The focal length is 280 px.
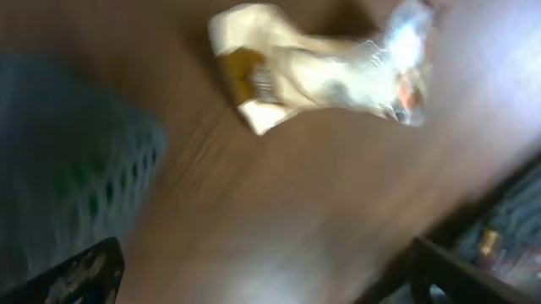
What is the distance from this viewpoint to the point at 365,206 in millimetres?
368

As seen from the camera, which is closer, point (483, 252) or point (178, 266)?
point (483, 252)

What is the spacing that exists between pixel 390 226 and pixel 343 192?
0.270ft

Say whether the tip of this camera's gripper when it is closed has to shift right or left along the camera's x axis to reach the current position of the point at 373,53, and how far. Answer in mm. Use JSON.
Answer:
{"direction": "right", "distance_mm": 89}

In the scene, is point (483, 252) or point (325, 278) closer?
point (483, 252)

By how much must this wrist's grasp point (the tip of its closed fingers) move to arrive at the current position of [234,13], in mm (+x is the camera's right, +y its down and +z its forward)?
(-28, -149, 133)

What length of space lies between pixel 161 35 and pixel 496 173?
43.7 centimetres

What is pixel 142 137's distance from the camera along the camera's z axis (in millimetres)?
360

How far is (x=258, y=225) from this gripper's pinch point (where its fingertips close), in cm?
32.2

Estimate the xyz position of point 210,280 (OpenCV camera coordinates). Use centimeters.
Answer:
(-9.8, 22.0, 46.3)

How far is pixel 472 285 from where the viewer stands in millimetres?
65

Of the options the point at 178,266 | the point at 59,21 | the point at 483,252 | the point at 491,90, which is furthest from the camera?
the point at 178,266

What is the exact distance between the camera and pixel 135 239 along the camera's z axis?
1.501 feet

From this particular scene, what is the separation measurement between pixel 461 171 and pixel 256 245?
0.968ft

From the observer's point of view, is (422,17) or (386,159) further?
(386,159)

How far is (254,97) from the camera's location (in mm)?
305

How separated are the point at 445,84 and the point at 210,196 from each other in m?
0.330

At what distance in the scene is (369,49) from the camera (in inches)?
9.02

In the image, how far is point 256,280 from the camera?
446 millimetres

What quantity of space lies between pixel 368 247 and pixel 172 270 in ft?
1.069

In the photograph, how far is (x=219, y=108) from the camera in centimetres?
35.3

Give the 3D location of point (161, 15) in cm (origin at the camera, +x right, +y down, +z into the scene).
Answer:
(-12.7, -16.2, 32.4)

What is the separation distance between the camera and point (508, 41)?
0.912ft

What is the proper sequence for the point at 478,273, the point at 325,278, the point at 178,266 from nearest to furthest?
the point at 478,273 → the point at 325,278 → the point at 178,266

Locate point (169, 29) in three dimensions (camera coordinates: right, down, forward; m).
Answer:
(-0.119, -0.146, 0.329)

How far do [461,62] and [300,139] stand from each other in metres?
0.194

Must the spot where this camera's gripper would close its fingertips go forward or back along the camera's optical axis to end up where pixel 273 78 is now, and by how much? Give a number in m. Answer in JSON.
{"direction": "forward", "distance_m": 0.167}
